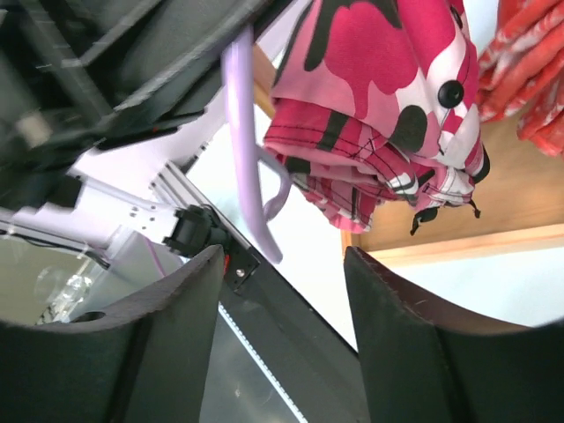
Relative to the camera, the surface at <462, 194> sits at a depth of 320 mm.
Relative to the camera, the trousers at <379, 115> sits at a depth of 202 mm.
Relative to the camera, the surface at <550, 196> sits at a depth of 448 mm.
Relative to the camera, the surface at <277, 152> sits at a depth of 206 mm.
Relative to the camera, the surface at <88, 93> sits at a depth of 126 mm.
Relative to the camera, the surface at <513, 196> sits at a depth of 469 mm.
